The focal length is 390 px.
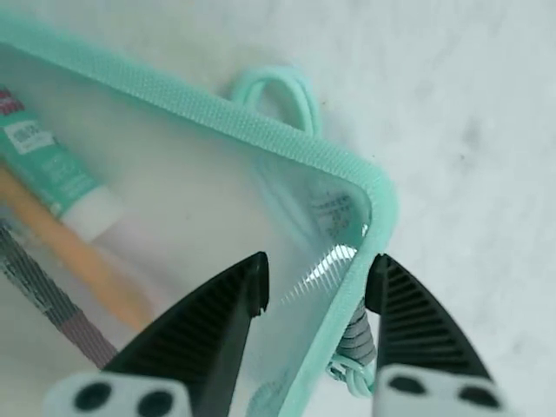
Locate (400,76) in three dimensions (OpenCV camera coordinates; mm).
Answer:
(45, -52, 155)

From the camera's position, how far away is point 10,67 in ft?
0.47

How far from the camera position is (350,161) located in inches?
5.43

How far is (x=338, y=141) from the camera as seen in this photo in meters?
0.16

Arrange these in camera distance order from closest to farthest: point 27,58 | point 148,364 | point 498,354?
point 148,364
point 27,58
point 498,354

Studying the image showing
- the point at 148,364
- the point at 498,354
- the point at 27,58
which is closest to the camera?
the point at 148,364

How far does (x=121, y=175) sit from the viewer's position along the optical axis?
15.8 centimetres

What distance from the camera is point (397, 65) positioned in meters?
0.15

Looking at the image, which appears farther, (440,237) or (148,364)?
(440,237)

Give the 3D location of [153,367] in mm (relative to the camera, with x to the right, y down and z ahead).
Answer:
(-29, 34, 84)

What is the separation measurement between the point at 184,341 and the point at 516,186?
155mm

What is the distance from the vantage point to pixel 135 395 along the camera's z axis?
0.240 ft

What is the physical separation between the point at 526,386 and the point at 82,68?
25.0cm

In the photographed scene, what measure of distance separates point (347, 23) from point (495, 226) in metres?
0.11

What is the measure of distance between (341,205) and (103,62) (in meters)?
0.10

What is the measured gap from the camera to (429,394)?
75 mm

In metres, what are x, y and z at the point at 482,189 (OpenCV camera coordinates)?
(0.086, -0.008, 0.173)

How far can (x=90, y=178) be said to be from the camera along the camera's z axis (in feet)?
0.48

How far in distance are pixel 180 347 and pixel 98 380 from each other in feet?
0.06

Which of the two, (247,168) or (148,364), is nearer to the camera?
(148,364)

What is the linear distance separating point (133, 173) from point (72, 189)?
25mm

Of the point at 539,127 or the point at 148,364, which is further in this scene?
the point at 539,127

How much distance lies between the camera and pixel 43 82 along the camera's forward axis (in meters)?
0.15
